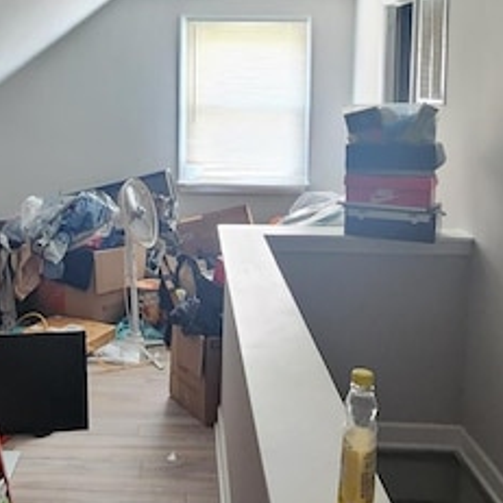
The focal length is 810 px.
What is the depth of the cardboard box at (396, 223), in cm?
331.4
